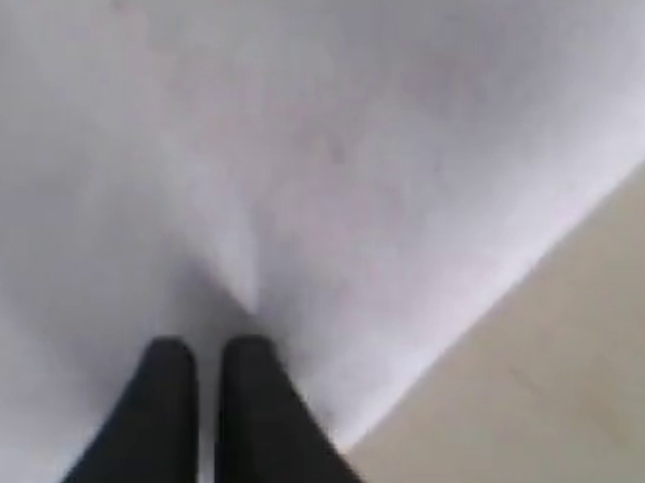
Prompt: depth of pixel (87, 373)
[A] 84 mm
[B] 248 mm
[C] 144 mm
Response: [C]

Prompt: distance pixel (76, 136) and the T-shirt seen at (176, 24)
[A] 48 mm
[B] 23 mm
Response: [B]

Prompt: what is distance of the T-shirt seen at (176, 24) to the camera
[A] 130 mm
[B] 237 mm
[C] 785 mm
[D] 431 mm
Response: [A]

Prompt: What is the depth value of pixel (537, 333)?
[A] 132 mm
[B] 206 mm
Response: [A]

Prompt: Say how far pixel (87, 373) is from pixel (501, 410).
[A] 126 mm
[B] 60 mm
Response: [B]

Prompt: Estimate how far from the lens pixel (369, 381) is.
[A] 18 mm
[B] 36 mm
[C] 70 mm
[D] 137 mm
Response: [D]

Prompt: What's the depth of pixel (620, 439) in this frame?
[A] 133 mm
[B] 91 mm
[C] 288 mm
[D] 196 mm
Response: [A]

